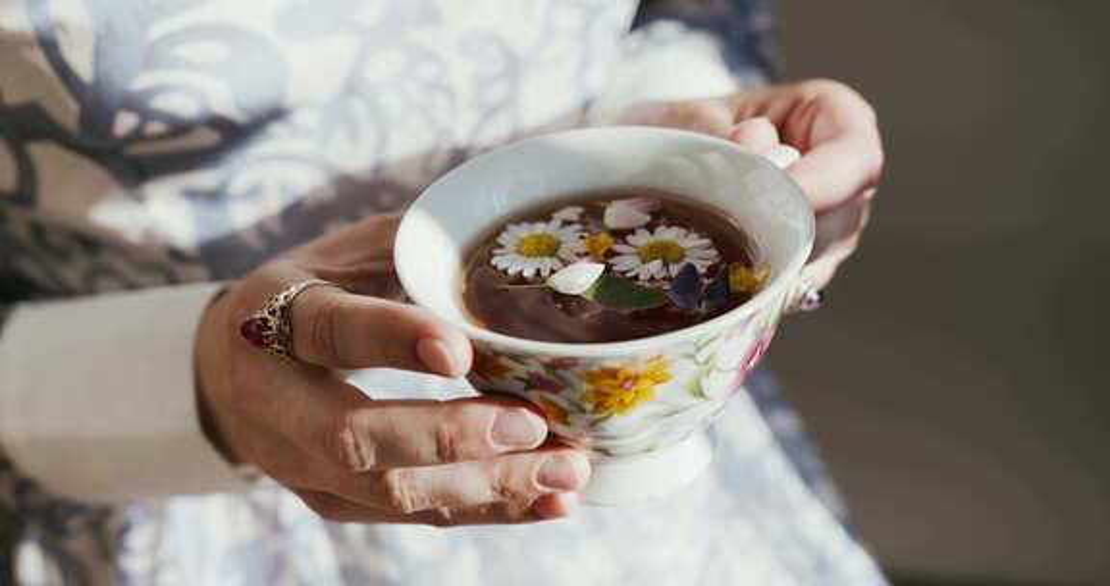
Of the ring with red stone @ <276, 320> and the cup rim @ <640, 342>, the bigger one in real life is the cup rim.
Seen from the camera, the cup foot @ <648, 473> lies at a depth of 46 cm.
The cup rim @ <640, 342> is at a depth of 39 cm.
